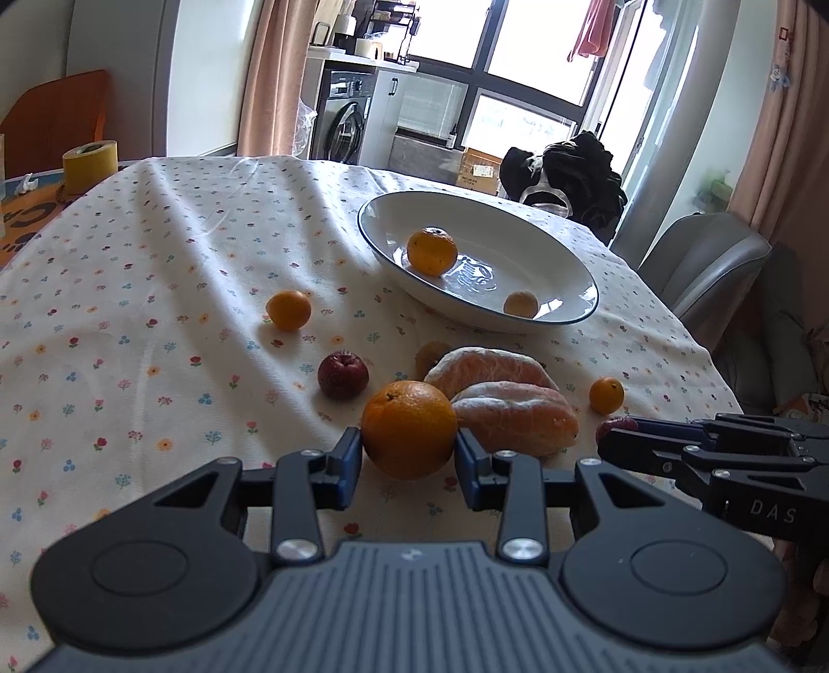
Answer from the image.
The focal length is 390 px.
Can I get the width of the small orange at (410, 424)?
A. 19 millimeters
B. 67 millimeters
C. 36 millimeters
C.

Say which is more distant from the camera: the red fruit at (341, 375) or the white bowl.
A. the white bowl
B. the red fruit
A.

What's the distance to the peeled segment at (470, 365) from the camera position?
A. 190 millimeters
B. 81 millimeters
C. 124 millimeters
A.

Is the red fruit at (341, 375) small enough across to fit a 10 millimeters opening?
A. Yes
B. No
B.

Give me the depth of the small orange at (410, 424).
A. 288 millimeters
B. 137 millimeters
B.

